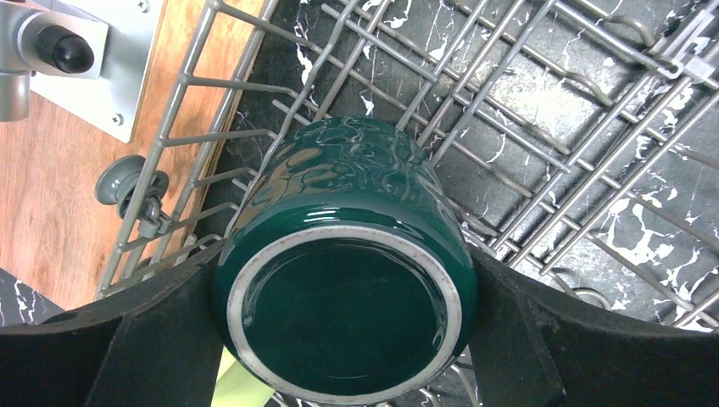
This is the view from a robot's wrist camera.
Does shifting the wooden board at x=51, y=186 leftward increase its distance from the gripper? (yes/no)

yes

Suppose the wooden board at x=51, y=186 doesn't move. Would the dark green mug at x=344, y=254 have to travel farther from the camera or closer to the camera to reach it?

farther

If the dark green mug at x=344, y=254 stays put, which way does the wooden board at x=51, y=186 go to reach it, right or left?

right

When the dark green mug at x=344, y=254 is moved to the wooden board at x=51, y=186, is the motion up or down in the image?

up

